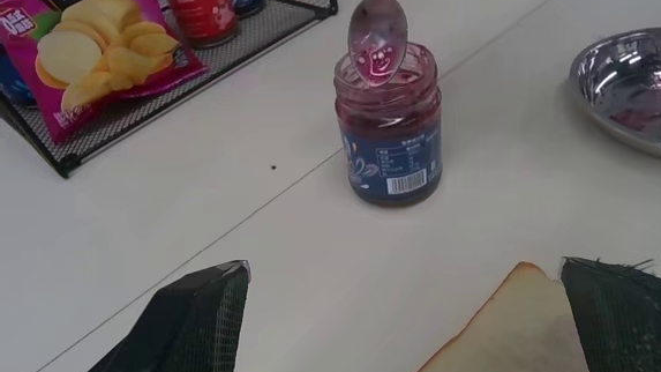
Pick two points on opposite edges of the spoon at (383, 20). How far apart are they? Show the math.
Real size ≈ 2.6 cm
Edges: (351, 20), (406, 20)
Apparent size = 406 - 351 = 55 px
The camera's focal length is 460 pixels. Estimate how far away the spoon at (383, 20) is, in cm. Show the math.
Depth = focal length · real size / apparent size = 460 · 2.6 / 55 = 21.7 cm
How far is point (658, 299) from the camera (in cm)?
7.0
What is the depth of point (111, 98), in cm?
36.5
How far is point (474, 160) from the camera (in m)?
0.297
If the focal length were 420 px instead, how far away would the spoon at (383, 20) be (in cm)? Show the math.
Depth = focal length · real size / apparent size = 420 · 2.6 / 55 = 19.9 cm
